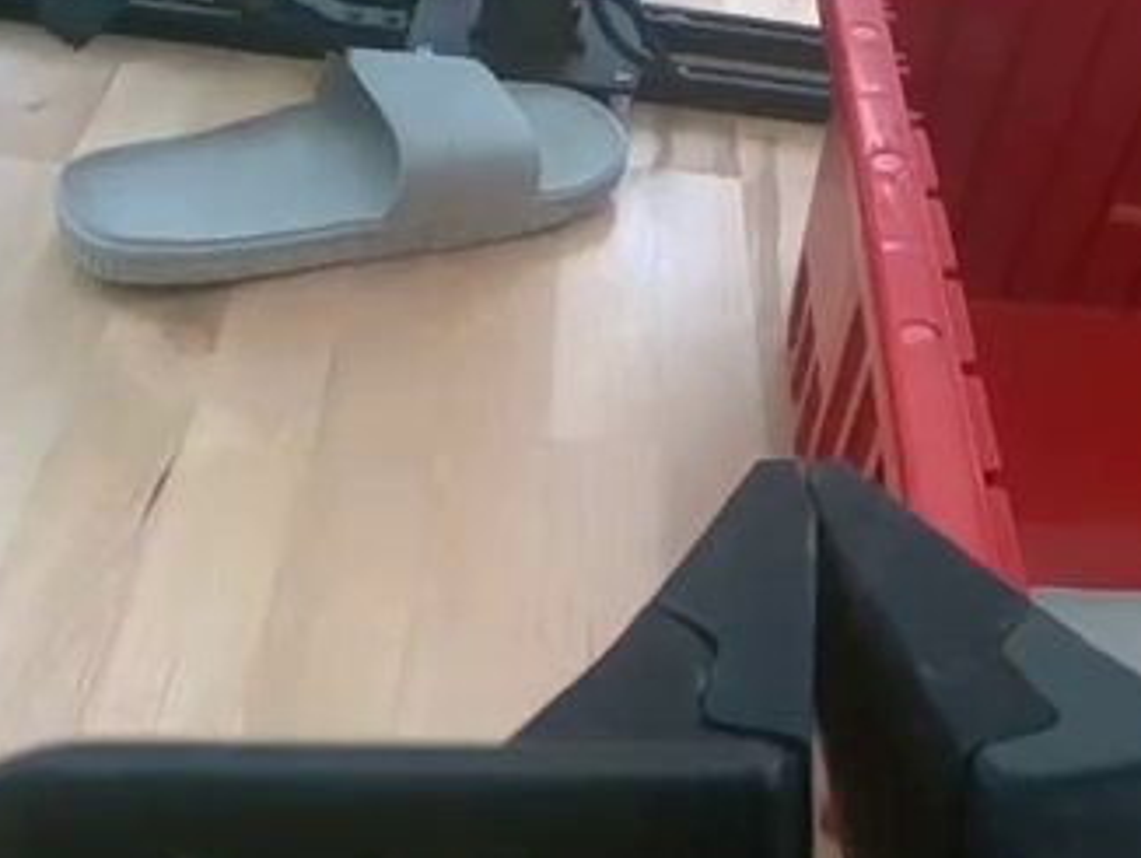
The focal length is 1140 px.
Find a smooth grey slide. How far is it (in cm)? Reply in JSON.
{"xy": [435, 159], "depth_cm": 50.2}
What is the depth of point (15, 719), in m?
0.363
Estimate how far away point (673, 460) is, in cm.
48.1
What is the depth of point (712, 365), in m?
0.521
